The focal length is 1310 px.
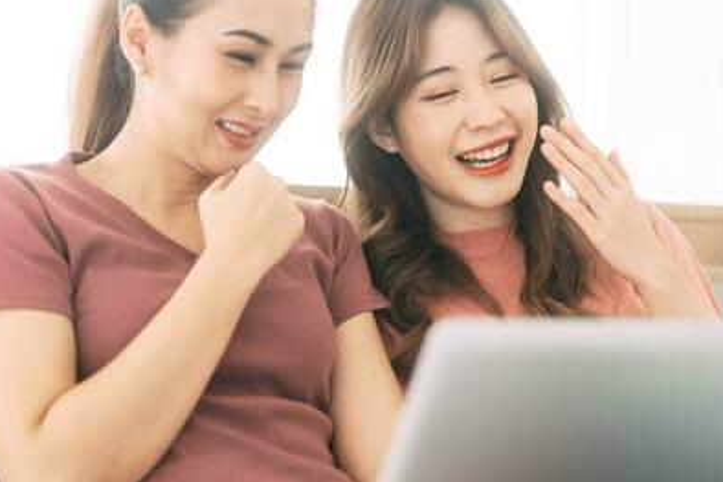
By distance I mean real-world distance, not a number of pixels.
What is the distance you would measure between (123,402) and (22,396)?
9 cm

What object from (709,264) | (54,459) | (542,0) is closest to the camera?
(54,459)

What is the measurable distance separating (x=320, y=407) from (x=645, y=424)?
547 millimetres

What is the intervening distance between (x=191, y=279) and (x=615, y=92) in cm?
163

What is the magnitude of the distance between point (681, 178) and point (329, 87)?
2.76 feet

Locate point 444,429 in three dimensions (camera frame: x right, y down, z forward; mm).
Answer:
(49, 112, 776)

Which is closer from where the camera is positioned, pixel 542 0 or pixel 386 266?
pixel 386 266

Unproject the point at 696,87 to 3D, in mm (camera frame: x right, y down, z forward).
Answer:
(690, -318, 2690)

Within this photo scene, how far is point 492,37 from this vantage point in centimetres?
157

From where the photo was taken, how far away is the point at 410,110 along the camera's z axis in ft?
5.16

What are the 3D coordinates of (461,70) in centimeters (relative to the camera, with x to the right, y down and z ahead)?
(12, -20, 156)

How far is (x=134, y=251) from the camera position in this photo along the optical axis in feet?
4.05

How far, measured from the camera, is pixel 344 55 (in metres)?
1.64

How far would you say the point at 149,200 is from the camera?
1308mm

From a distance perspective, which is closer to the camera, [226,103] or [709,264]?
[226,103]

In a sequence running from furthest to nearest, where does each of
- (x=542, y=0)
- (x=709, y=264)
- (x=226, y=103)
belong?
(x=542, y=0) → (x=709, y=264) → (x=226, y=103)

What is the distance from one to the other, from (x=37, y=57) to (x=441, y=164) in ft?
2.50

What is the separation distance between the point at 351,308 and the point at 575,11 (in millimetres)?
1351

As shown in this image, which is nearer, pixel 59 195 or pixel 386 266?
pixel 59 195

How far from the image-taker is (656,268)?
1538 mm

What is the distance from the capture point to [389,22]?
5.18 ft

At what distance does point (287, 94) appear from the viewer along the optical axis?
4.36ft

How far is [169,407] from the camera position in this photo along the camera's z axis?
43.3 inches
